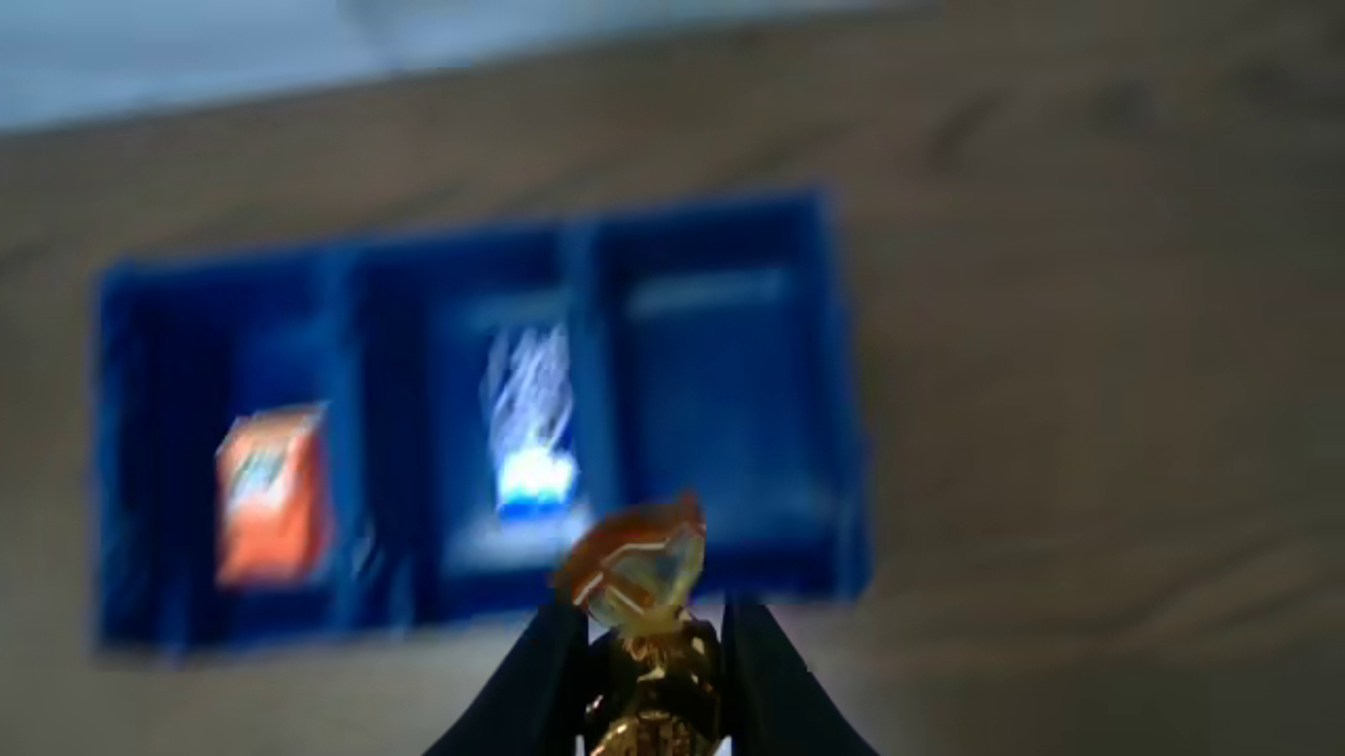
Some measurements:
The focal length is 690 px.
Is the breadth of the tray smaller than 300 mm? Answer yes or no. yes
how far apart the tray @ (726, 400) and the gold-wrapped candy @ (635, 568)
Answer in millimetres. 260 mm
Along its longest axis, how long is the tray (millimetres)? 287 mm
